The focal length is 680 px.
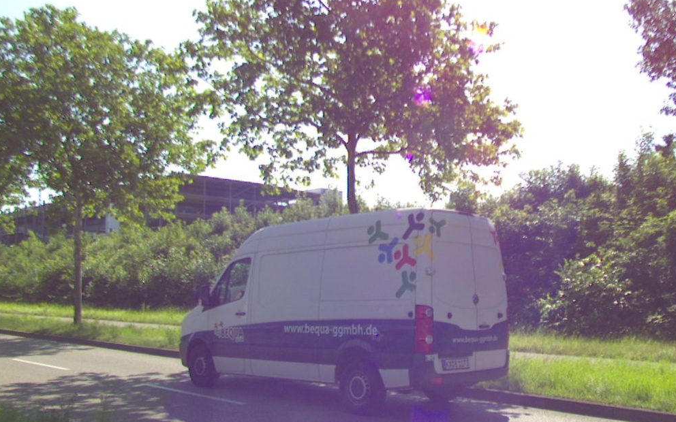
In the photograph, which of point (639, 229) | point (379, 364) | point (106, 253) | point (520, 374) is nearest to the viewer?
point (520, 374)

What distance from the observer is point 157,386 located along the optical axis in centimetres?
1138

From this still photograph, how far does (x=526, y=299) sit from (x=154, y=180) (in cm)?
2159

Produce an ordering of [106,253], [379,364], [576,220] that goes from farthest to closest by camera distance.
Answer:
1. [106,253]
2. [576,220]
3. [379,364]

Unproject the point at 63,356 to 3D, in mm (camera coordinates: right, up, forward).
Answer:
(-6739, -3517, 16925)

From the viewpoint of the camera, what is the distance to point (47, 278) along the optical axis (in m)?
55.3

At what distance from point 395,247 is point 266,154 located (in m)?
9.31

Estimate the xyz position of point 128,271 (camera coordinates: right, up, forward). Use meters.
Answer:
(-13.37, -3.80, 44.35)

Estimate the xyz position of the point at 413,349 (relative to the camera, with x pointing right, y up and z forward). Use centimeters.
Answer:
(91, -162, 801)

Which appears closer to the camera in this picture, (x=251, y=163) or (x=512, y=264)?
(x=512, y=264)

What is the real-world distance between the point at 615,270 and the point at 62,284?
1732 inches

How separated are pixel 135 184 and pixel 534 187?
17.1 m

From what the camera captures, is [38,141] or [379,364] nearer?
[379,364]

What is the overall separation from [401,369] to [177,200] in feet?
67.1

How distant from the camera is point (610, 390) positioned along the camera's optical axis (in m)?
9.31

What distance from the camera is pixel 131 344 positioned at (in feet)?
61.6

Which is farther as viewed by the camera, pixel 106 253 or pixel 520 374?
pixel 106 253

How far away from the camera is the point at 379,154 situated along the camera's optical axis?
53.0 feet

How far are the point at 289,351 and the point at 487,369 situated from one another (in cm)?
326

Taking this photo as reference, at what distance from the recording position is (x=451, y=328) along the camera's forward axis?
7.61 metres

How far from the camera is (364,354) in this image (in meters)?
8.51

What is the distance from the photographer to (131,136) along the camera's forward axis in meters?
25.5

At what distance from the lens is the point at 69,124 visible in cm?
2580
